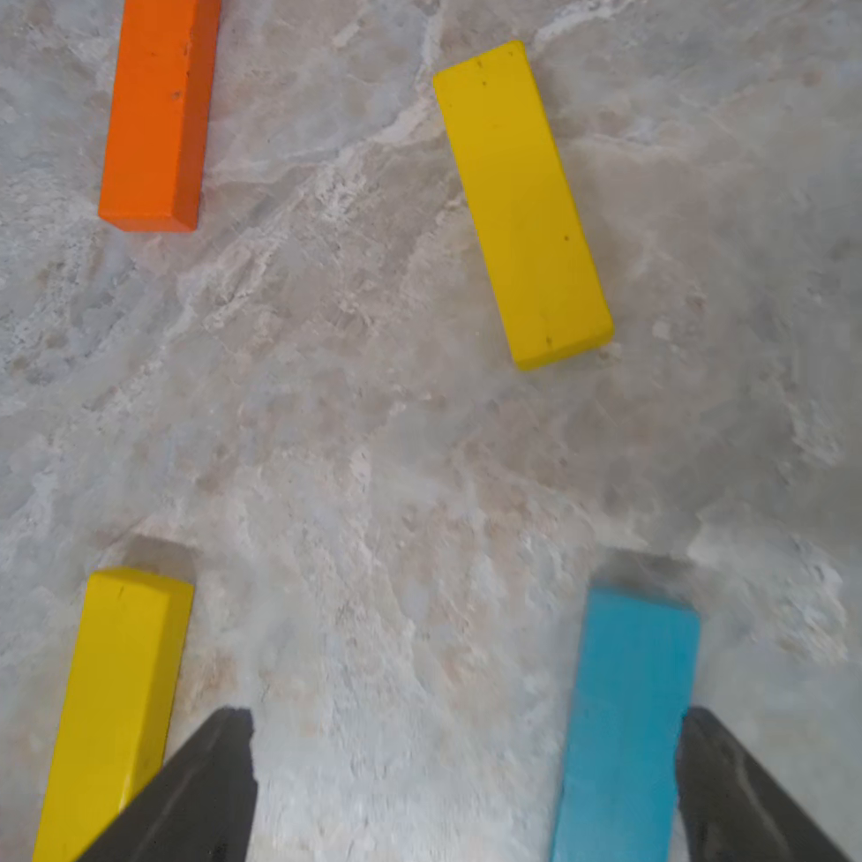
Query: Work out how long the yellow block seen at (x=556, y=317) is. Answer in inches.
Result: 3.7 in.
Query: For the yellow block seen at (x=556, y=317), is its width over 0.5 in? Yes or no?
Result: Yes.
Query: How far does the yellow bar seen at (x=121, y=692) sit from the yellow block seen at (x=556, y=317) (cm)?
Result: 17.3 cm.
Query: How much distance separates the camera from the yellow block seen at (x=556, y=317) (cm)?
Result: 17.6 cm.
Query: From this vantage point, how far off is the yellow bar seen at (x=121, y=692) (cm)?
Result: 18.6 cm.
